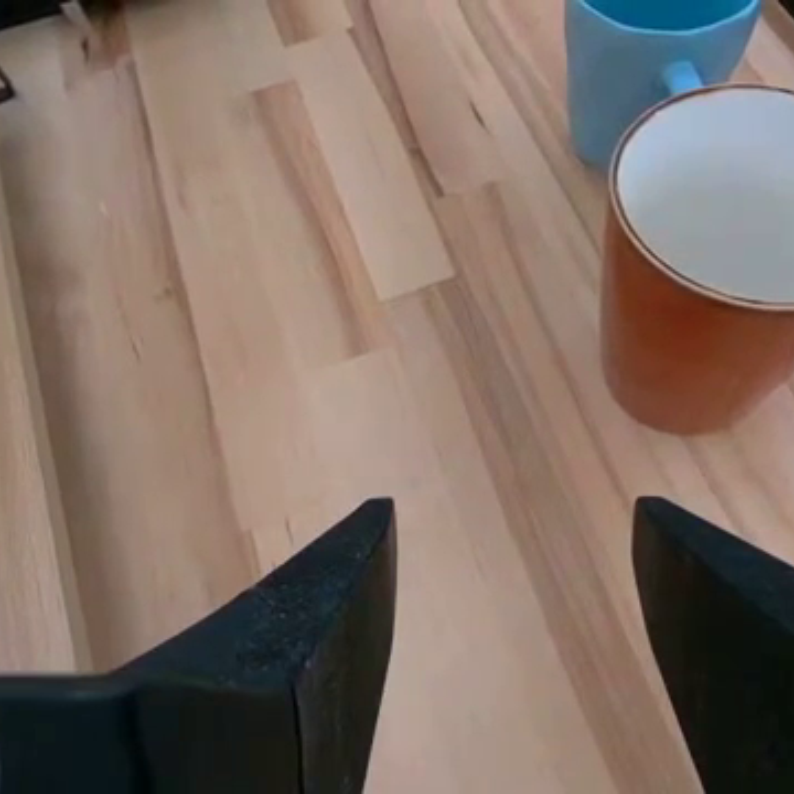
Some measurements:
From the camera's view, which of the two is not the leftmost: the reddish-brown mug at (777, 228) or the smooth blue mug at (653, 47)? The reddish-brown mug.
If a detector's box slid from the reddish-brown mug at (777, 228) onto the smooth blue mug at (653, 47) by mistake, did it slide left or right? Left.
